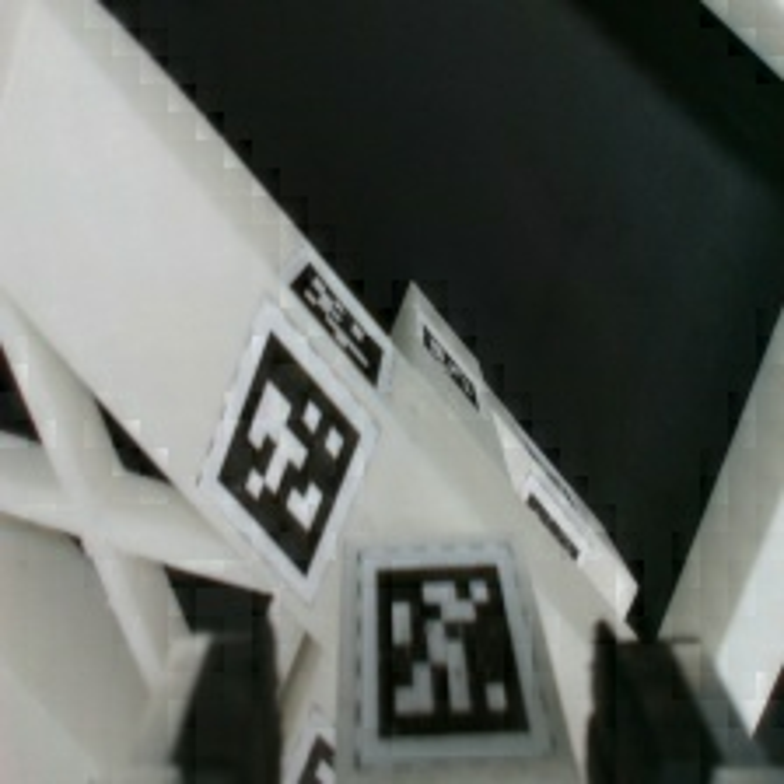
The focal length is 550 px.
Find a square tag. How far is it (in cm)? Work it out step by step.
Pixel: (288, 460)
Edge pixels: (220, 425), (358, 477)
Span in the image = sqrt((358 - 220)^2 + (477 - 425)^2) = 147 px
Actual span: about 2.6 cm
Distance = focal length * actual span / span in the image = 550 * 2.6 / 147 = 9.7 cm
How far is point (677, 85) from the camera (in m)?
0.184
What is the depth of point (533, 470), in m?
0.181
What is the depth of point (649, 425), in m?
0.200
